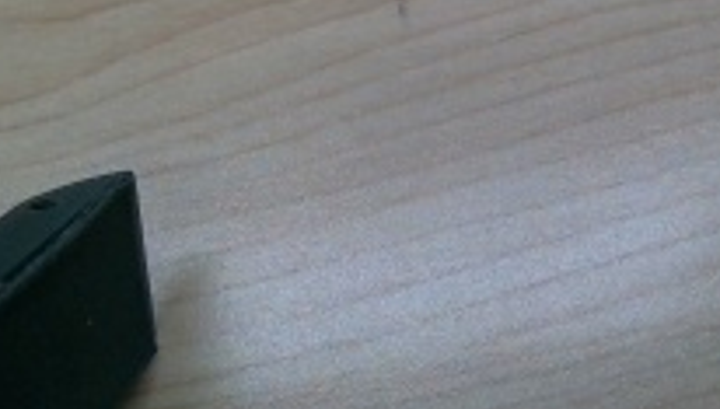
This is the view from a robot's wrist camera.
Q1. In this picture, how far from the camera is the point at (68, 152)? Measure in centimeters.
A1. About 11.7 cm.

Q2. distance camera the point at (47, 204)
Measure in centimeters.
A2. About 8.3 cm.

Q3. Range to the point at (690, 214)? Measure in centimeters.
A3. About 10.3 cm.

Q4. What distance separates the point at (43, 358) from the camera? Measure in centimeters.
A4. About 7.3 cm.

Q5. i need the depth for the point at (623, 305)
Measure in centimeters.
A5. About 9.9 cm.

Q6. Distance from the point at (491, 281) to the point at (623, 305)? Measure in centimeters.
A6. About 1.8 cm.

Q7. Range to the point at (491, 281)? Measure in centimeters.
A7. About 10.2 cm.

